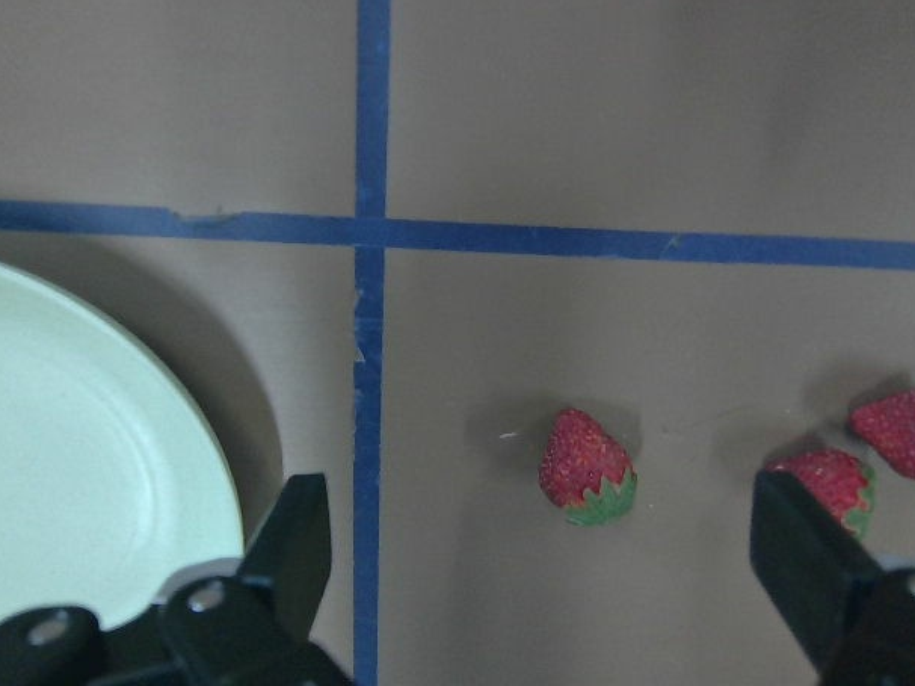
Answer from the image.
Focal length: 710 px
Let me know the depth of the strawberry at pixel (x=588, y=478). Answer in centimeters. 23.1 centimeters
State the lateral offset of the strawberry at pixel (x=588, y=478) with respect to the gripper tips. Answer in centimeters. right: 2.0 centimeters
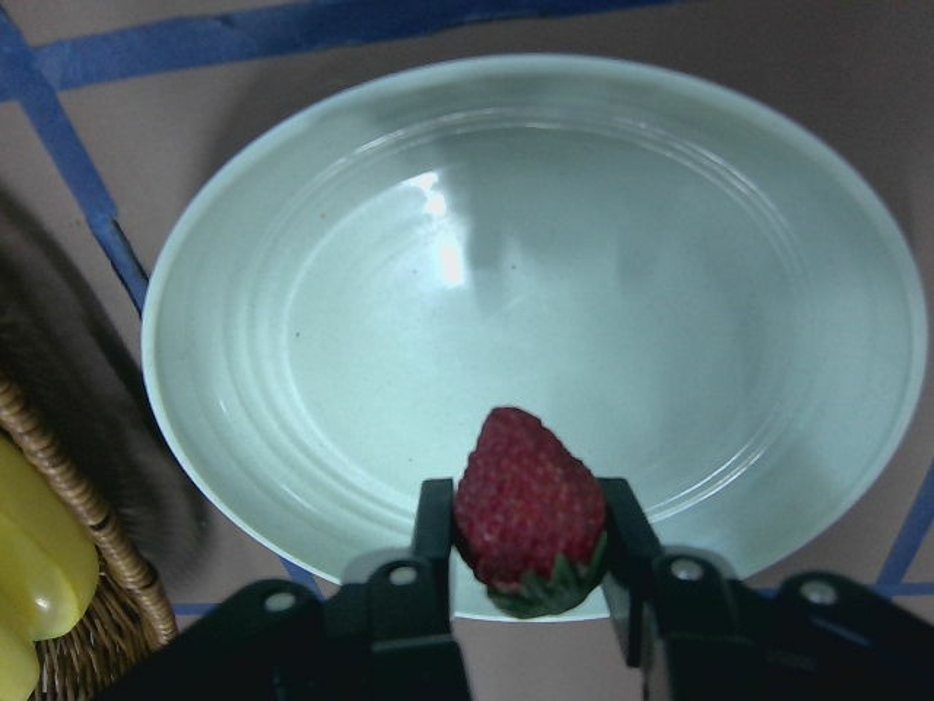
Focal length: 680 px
Let me know the depth of the strawberry at pixel (x=530, y=510). Answer in centimeters. 12.8 centimeters
